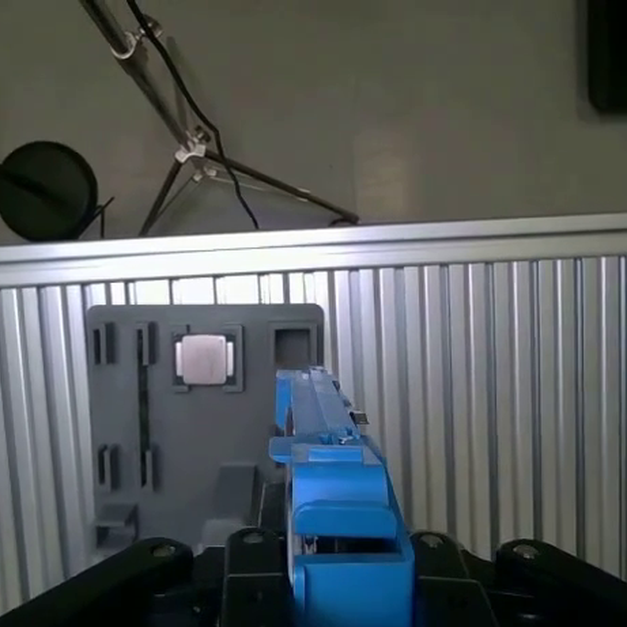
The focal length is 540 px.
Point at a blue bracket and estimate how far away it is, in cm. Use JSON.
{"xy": [350, 550], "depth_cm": 10.5}
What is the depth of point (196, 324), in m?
0.459
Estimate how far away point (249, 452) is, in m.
0.472
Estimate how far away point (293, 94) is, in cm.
122.7
